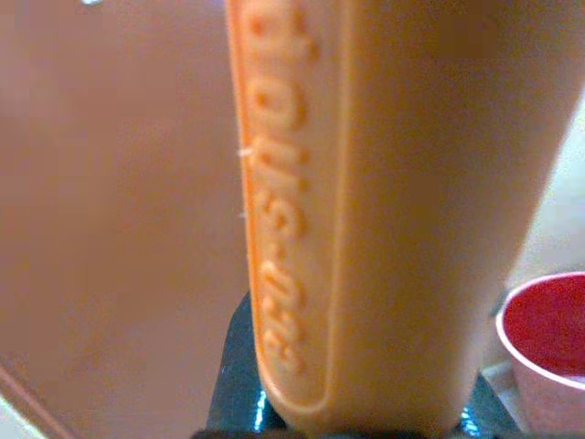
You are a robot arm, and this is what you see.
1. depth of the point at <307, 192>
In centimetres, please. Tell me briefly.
About 5.5 cm.
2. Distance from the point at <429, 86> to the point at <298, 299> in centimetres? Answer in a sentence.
I get 3.8 cm.
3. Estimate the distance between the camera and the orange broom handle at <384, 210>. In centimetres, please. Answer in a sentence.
It's about 5.1 cm away.
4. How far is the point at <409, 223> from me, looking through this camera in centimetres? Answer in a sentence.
It's about 5.1 cm away.
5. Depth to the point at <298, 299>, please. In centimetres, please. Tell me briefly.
6.2 cm.
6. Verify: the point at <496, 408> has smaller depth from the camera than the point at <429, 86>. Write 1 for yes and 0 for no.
0
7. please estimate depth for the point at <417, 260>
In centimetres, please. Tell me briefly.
Looks like 5.3 cm.
